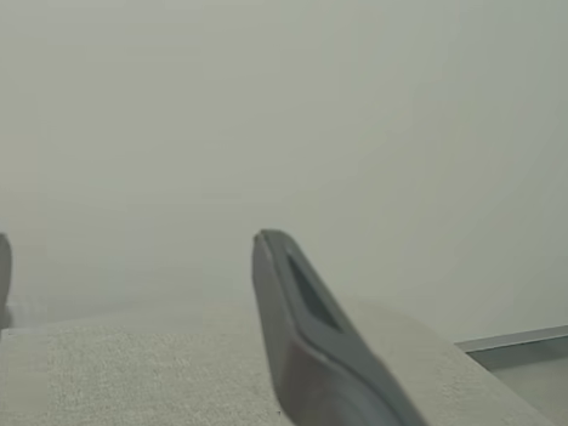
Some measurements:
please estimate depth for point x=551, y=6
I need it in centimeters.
81.8 centimeters
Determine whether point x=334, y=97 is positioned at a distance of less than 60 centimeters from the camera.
Nope
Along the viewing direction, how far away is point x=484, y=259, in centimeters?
91.3 centimeters
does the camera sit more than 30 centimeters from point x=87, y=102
Yep
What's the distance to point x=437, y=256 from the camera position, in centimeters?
88.4 centimeters
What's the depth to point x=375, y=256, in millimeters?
850 millimeters
